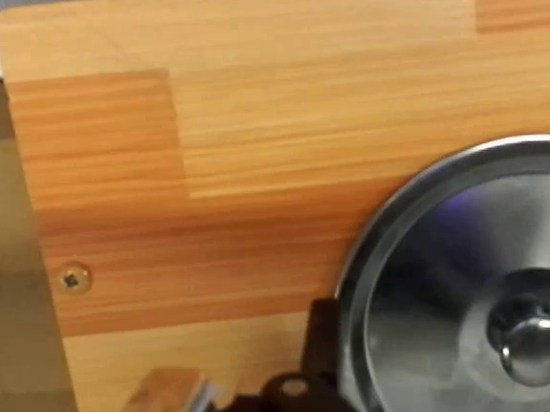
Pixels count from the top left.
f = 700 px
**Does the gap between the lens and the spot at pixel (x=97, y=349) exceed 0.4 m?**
Nope

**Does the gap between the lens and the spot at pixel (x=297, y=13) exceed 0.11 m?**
Yep

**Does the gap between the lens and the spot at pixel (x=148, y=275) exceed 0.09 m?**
Yep

